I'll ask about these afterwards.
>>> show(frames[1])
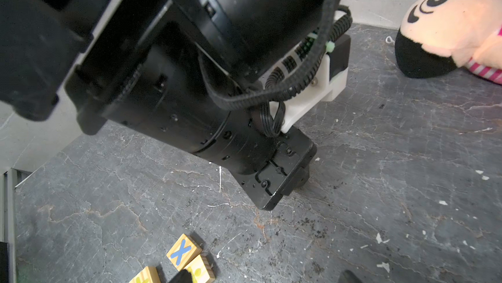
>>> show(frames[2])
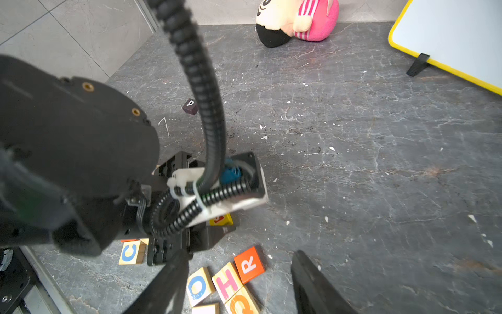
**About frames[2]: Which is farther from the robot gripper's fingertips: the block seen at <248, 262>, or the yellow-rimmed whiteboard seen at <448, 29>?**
yellow-rimmed whiteboard

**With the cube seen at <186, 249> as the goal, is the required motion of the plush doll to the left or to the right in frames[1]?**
left

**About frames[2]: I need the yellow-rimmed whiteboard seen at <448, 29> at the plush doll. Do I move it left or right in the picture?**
left

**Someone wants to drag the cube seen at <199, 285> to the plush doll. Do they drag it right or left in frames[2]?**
right

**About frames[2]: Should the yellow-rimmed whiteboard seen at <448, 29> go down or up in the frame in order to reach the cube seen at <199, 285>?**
down

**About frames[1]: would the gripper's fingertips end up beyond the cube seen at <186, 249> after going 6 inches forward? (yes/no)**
yes

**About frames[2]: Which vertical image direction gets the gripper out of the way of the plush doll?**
down

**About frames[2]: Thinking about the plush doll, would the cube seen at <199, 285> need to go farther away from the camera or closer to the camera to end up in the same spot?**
farther

